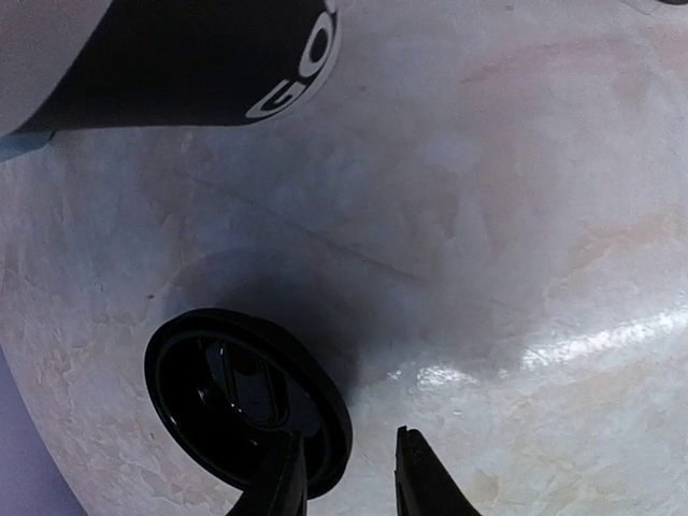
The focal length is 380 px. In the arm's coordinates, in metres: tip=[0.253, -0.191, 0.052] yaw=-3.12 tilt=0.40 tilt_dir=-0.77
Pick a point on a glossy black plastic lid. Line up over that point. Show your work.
Glossy black plastic lid: at (232, 382)
Going straight down, the gripper lands at: (382, 376)
Offset right in the image ≈ -0.059 m
Offset up in the image ≈ -0.007 m
Image right, in the arm's axes = (cos(yaw), sin(yaw)) = (cos(-3.12), sin(-3.12)) = (-1.000, -0.022)
Image up, in the arm's axes = (-sin(yaw), cos(yaw)) = (0.022, -1.000)
Move = offset right × image right + offset up × image up = -0.059 × (-1.000, -0.022) + (-0.007) × (0.022, -1.000) = (0.059, 0.008) m
Goal = tip + move = (0.253, -0.191) + (0.059, 0.008) = (0.312, -0.183) m
Distance to move = √(0.059² + 0.008²) = 0.060 m
Lined up before the move (within 0.02 m)? 0.060 ≥ 0.02, so no
